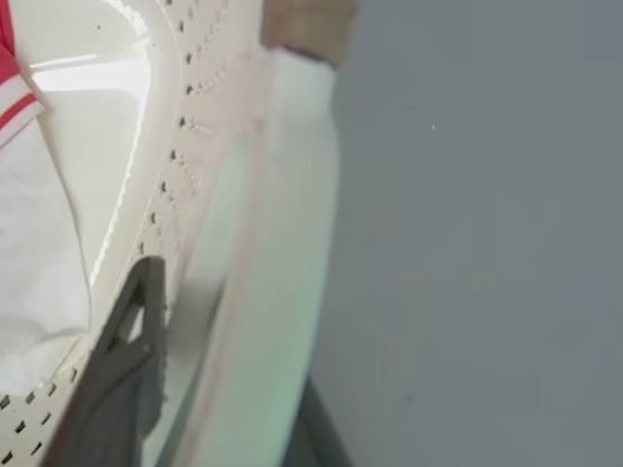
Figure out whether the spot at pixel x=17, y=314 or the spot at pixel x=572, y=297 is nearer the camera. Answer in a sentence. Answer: Between the spot at pixel x=572, y=297 and the spot at pixel x=17, y=314, the lens is nearest to the spot at pixel x=17, y=314.
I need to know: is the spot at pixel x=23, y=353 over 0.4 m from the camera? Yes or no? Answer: No
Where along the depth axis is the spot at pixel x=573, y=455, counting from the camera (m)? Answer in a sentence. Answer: The spot at pixel x=573, y=455 sits 0.406 m from the camera.
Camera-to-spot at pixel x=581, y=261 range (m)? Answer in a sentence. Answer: From the lens, the spot at pixel x=581, y=261 is about 0.397 m away.
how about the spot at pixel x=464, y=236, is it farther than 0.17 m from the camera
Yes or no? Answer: Yes
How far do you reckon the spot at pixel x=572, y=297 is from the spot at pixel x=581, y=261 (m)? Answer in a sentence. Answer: The actual distance between the spot at pixel x=572, y=297 and the spot at pixel x=581, y=261 is close to 0.024 m.
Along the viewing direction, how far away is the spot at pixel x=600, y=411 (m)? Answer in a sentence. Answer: The range from the camera to the spot at pixel x=600, y=411 is 0.409 m.
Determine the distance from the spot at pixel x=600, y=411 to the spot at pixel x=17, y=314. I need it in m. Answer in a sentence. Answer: Taking depth into account, the spot at pixel x=600, y=411 and the spot at pixel x=17, y=314 are 0.378 m apart.
